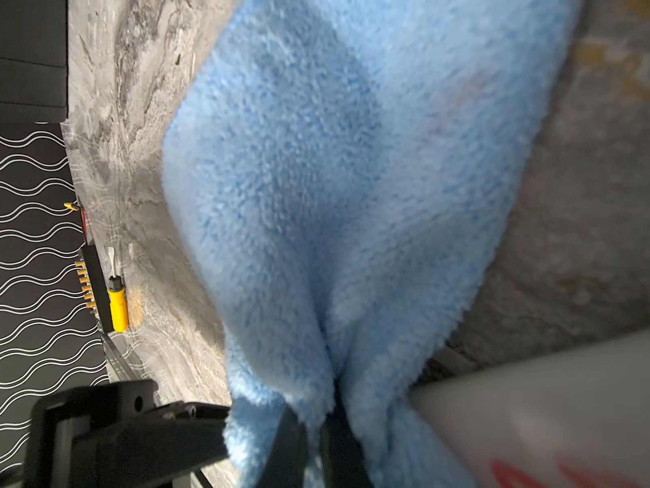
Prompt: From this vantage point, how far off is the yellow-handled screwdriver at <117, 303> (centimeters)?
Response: 37.2 centimeters

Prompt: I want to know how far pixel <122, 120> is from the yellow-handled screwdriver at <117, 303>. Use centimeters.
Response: 24.4 centimeters

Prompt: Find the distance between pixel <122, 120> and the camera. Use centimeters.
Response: 24.7 centimeters

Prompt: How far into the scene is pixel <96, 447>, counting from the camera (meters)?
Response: 0.094 meters

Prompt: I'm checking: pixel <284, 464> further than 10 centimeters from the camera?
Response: no

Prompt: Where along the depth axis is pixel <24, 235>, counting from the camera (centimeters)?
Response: 50.9 centimeters

